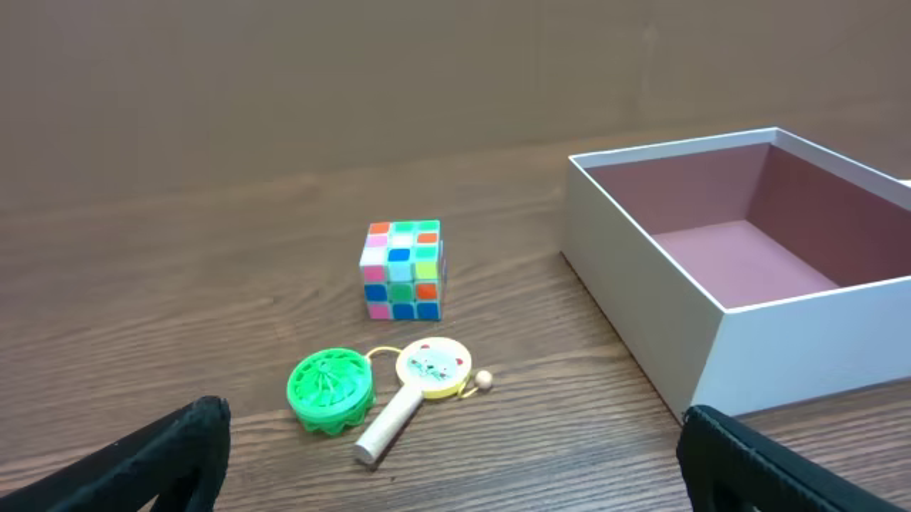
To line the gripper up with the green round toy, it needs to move 77 millimetres to the left.
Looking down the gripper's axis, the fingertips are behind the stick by 163 millimetres.
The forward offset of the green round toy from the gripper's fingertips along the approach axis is 146 millimetres.
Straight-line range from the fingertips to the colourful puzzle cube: 237 millimetres.
